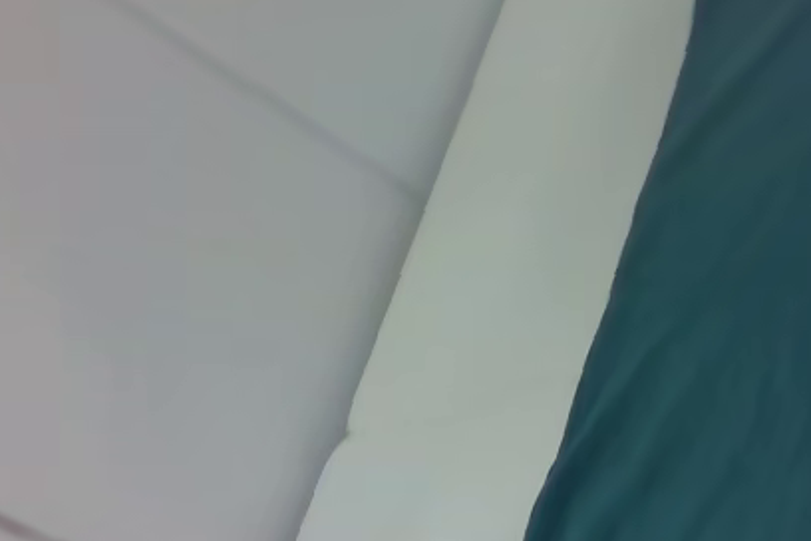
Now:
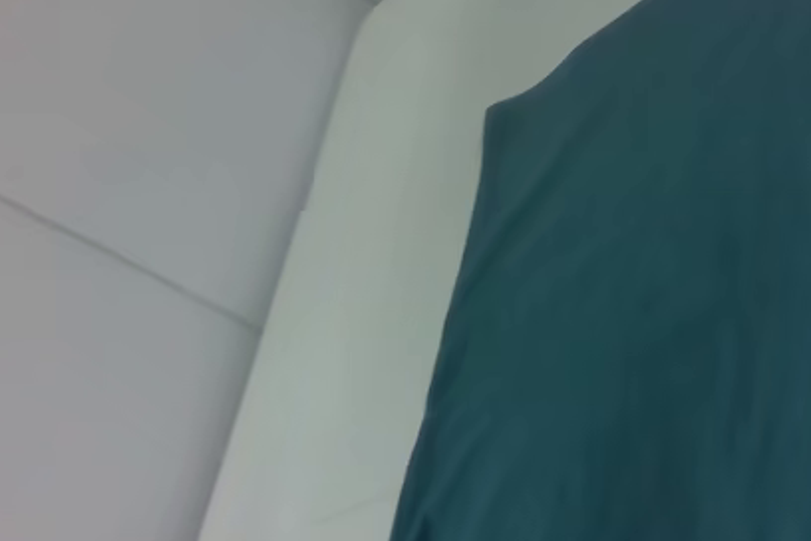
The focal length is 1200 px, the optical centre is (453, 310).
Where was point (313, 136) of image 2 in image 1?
[488, 0]
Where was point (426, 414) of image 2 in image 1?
[610, 299]
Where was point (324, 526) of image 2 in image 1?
[491, 403]
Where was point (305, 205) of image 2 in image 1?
[476, 73]
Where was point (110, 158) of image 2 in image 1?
[285, 9]
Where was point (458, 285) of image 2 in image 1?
[653, 165]
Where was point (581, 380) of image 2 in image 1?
[799, 276]
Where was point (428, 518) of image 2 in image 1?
[610, 405]
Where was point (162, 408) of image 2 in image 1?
[322, 270]
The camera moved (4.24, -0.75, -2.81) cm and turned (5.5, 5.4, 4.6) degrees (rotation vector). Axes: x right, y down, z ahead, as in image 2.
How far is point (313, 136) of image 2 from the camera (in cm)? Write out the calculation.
In image 1: (488, 0)
Lens distortion: small
Corrected for the turn = (488, 0) rotated by (-5.5, -5.4, -4.6) degrees = (355, 122)
Parallax in x = 355 − 313 = 42 px
Pixels from centre = 355 − 453 = -98 px
Depth = (focal length × move right − pixels from centre × move ahead) / parallax = (1200 × 4.24 − (-98) × (-2.81)) / 42 = (5088 − 275.38) / 42 = 4812.62 / 42 = 114.6 cm
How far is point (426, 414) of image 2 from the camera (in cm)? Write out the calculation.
In image 1: (610, 299)
Lens distortion: small
Corrected for the turn = (610, 299) rotated by (-5.5, -5.4, -4.6) degrees = (500, 406)
Parallax in x = 500 − 426 = 74 px
Pixels from centre = 500 − 453 = 47 px
Depth = (focal length × move right − pixels from centre × move ahead) / parallax = (1200 × 4.24 − 47 × (-2.81)) / 74 = (5088 − (-132.07)) / 74 = 5220.07 / 74 = 70.5 cm
